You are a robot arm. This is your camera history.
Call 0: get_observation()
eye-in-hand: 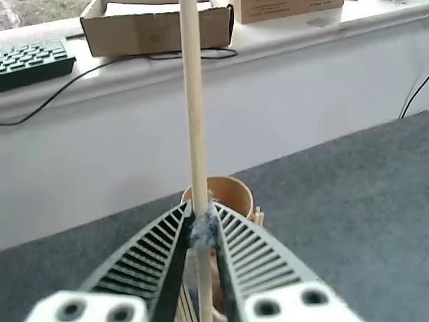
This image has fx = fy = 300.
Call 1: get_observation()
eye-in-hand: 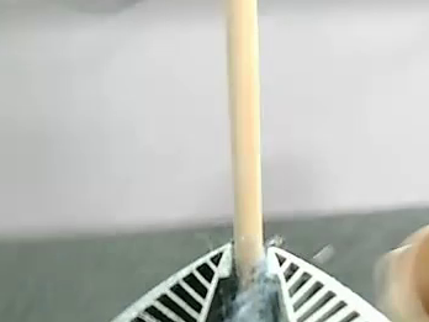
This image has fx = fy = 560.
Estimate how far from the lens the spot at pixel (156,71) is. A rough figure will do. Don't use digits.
sixteen inches

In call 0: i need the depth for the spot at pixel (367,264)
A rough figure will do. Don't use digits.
seventeen inches

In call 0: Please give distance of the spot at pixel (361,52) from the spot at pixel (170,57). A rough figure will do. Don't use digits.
fourteen inches

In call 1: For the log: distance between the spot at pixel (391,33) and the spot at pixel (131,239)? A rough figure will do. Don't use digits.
eleven inches

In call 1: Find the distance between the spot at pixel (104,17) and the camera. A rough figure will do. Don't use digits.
fifteen inches

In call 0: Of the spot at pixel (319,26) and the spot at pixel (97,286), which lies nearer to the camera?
the spot at pixel (97,286)

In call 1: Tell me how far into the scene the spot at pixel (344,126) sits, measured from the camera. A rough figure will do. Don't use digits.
eighteen inches

